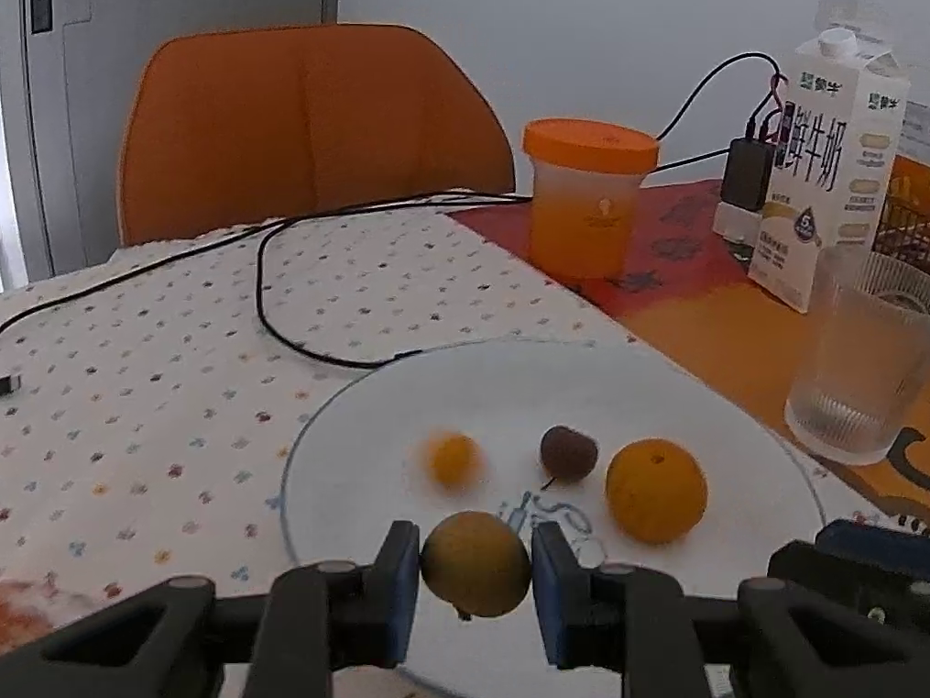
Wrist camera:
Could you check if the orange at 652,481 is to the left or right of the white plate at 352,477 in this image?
right
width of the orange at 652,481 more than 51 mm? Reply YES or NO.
NO
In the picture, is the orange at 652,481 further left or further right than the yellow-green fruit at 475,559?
right
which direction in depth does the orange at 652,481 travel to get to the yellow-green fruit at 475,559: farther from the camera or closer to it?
closer
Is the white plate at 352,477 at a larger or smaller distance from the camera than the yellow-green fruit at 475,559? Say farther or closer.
farther
